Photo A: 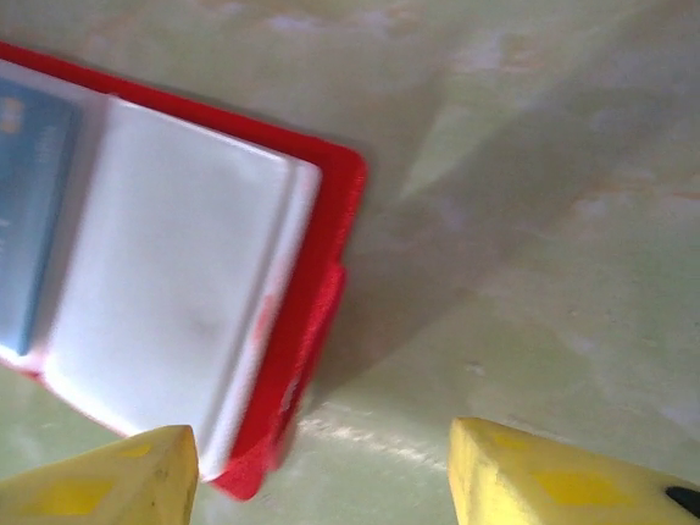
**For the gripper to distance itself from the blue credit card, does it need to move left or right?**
Right

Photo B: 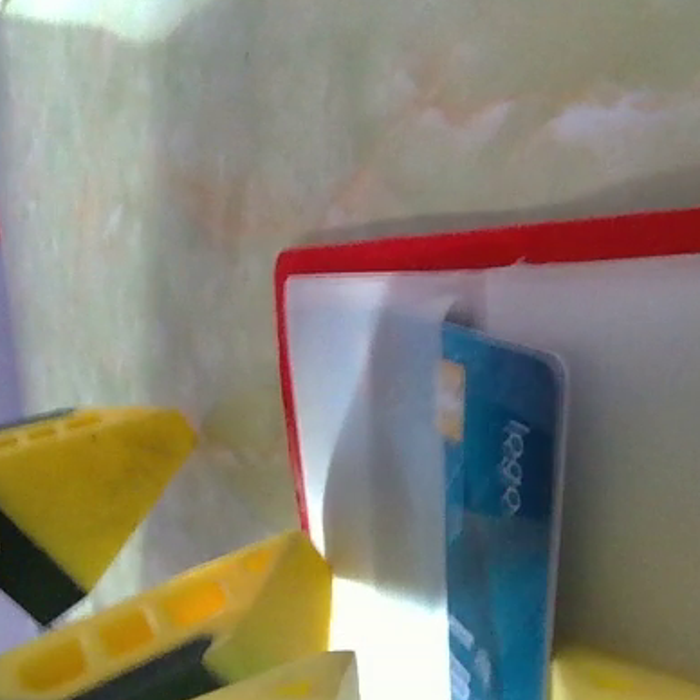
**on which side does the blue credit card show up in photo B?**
Right

